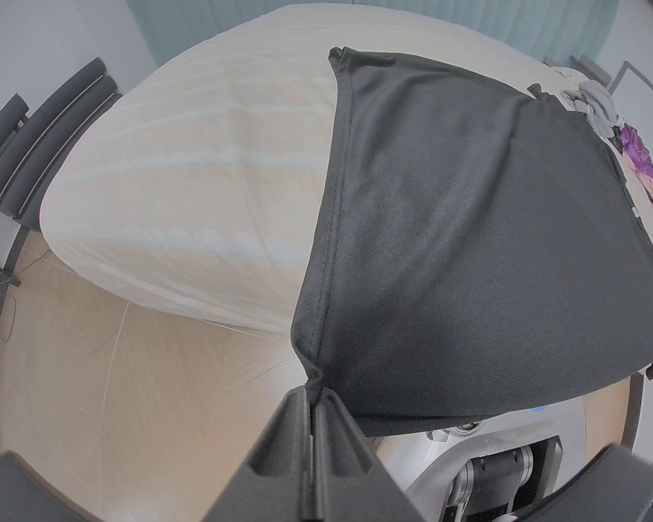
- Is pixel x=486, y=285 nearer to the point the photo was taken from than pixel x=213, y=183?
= yes
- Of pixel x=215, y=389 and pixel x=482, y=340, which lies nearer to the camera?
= pixel x=482, y=340
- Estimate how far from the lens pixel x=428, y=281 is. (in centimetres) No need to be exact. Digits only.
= 12
